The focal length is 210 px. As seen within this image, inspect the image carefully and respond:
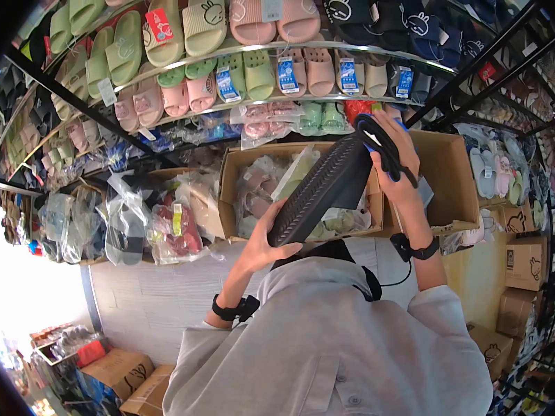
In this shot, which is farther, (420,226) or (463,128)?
(463,128)

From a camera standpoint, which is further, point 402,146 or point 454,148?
point 454,148

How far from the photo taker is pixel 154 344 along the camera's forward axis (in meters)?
1.426

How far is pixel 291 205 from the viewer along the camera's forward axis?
0.389 metres

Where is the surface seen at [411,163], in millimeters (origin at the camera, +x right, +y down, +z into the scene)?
(200, -69, 270)

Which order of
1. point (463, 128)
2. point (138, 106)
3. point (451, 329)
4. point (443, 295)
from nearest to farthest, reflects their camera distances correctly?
point (451, 329) → point (443, 295) → point (138, 106) → point (463, 128)

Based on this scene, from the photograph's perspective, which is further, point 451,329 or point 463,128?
point 463,128

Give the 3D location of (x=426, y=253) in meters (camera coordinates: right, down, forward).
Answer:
(0.286, 0.086, 0.332)

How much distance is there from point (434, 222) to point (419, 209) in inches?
46.25

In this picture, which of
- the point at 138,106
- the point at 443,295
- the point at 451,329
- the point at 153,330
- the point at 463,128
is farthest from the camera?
the point at 153,330

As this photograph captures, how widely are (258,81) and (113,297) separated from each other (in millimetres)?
2294

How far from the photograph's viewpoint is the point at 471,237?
2.914 feet

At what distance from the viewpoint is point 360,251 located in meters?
1.629

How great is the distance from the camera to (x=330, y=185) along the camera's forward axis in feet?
1.051

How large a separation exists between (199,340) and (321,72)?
826mm

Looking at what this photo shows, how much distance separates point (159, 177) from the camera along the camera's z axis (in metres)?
1.079

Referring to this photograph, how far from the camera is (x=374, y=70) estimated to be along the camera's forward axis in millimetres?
580

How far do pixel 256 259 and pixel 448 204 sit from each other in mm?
1240

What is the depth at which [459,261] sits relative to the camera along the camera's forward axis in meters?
1.325

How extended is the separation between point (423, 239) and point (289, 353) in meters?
0.307

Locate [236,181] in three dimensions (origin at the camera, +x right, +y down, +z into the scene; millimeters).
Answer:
(-216, -143, 1115)

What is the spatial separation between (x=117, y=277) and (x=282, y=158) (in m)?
1.923

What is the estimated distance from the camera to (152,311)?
1.529 m
